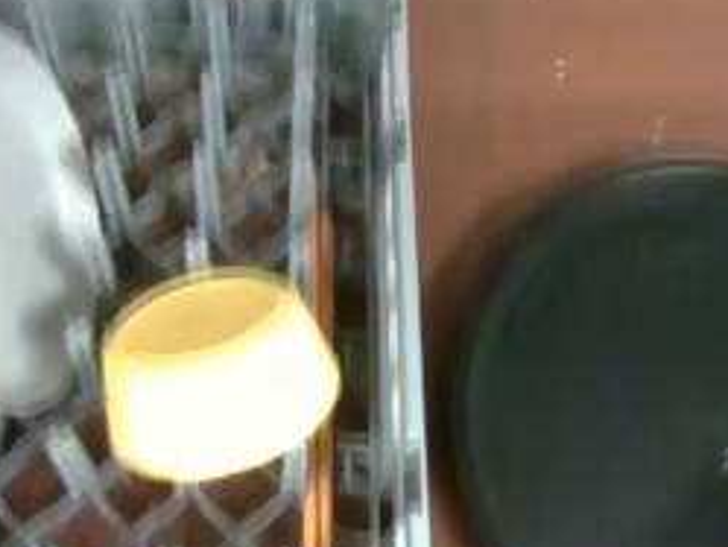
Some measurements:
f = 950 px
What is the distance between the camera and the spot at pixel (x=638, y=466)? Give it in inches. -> The spot at pixel (x=638, y=466) sits about 21.4 inches away.
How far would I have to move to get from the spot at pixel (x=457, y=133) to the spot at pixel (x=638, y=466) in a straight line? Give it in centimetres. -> My estimate is 24.9 centimetres.
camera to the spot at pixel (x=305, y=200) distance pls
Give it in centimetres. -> Close to 55.8 centimetres.
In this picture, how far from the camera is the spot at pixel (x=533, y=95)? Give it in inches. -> 26.3 inches.
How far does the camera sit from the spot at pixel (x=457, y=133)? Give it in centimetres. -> 64.7 centimetres from the camera.
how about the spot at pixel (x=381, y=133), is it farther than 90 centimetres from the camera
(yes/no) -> No.
